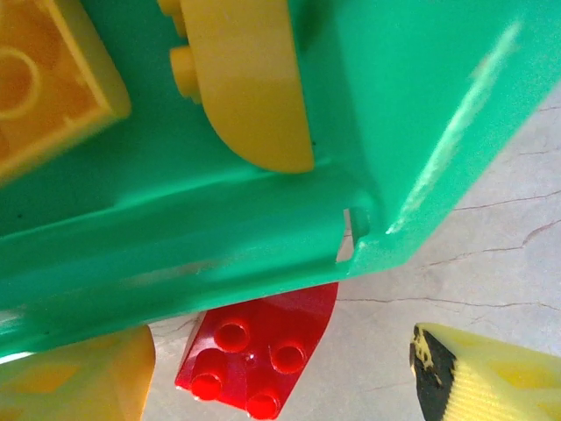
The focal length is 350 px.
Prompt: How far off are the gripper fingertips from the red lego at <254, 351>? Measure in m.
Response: 0.008m

